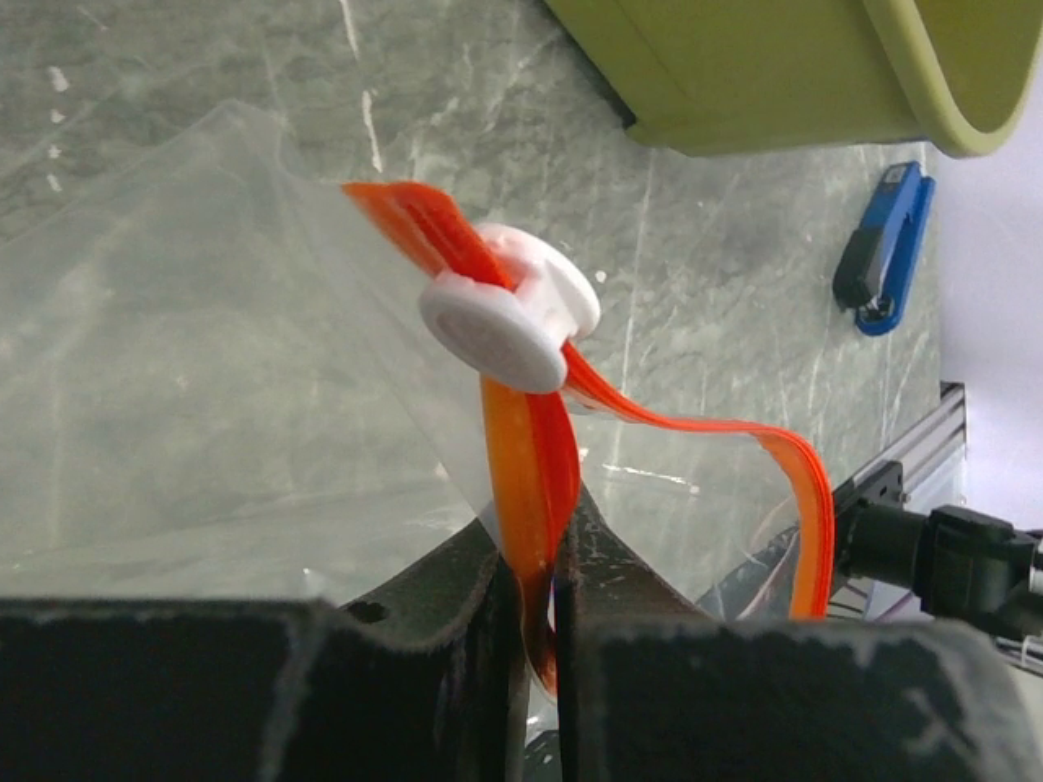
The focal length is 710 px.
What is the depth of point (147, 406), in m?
0.234
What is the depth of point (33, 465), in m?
0.213
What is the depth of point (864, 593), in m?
0.622
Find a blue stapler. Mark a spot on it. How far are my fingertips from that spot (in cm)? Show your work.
Where the fingertips would meet: pixel (546, 478), depth ≈ 14.9 cm
Blue stapler: pixel (872, 284), depth ≈ 54.3 cm
Ahead = object depth − fingertip depth = 54.3 − 14.9 = 39.4 cm
Right of the fingertips ≈ 23.6 cm
Down from the fingertips ≈ -10.4 cm
Total distance = √(ahead² + right² + down²) = √(39.4² + 23.6² + (-10.4)²) = 47.1 cm
